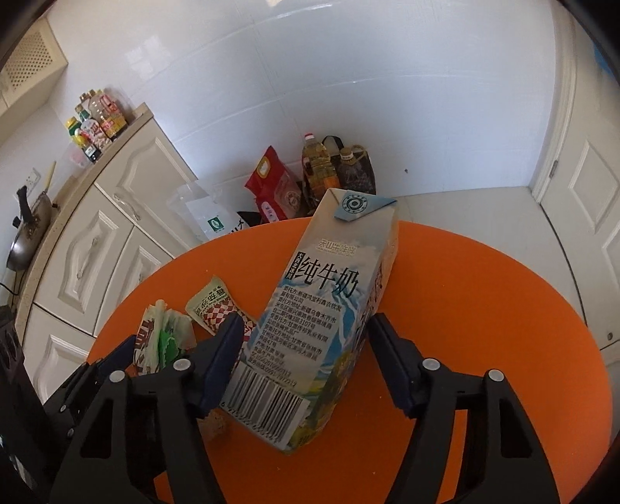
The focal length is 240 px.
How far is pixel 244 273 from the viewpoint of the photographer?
7.05 inches

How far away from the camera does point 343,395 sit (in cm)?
11.2

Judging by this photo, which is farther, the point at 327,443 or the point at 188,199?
the point at 188,199

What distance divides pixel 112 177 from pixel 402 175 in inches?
46.00

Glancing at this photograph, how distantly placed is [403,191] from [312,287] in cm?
111.2

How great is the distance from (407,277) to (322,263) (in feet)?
0.22

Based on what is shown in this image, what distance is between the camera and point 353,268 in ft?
0.33

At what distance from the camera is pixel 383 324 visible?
0.10 m

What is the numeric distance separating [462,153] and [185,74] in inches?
46.12

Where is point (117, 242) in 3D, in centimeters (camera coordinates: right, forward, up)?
(-61.8, 61.4, 4.2)

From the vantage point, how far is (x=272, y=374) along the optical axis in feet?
0.28

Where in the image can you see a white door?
[589,202]

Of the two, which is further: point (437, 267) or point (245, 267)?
point (245, 267)

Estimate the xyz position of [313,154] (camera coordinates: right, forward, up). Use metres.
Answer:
(0.036, 0.831, 0.375)

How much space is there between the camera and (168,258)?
845 millimetres

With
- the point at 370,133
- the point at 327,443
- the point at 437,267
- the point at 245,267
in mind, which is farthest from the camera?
the point at 370,133

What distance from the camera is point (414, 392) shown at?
2.53 inches

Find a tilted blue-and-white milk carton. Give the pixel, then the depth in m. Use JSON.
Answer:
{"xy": [321, 317], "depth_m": 0.093}

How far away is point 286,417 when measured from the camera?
0.07 metres
